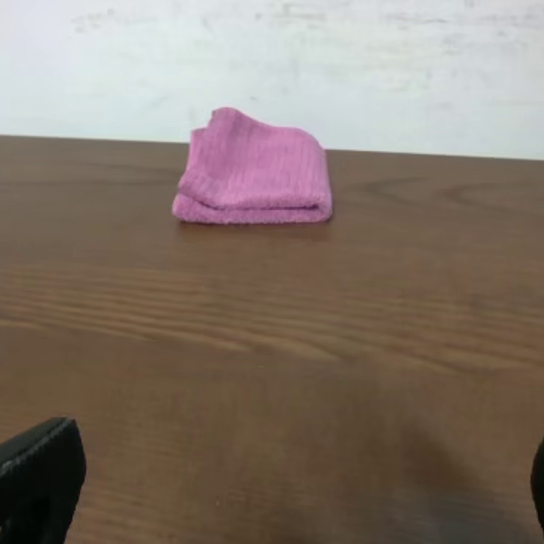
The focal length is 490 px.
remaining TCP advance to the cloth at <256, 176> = 406 mm
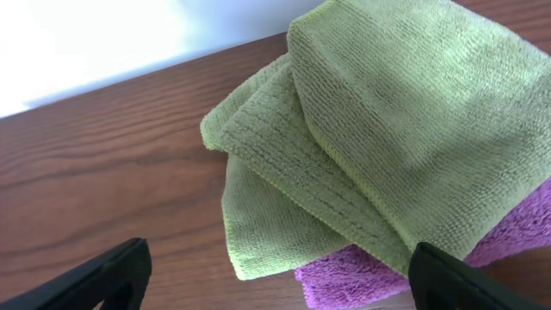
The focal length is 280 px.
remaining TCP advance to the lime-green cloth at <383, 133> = 58 mm
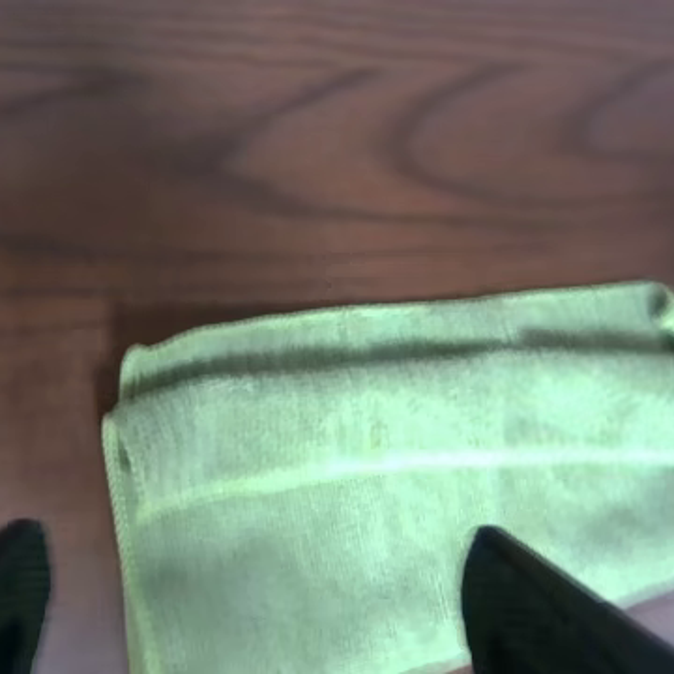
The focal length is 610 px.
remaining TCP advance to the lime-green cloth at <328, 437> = 113 mm
